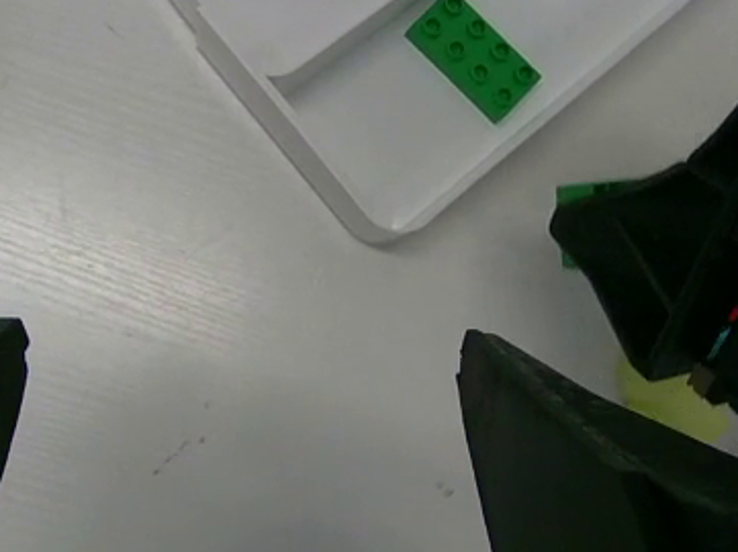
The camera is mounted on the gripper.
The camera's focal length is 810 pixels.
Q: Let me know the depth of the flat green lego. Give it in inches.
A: 15in.
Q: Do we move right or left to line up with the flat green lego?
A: Right.
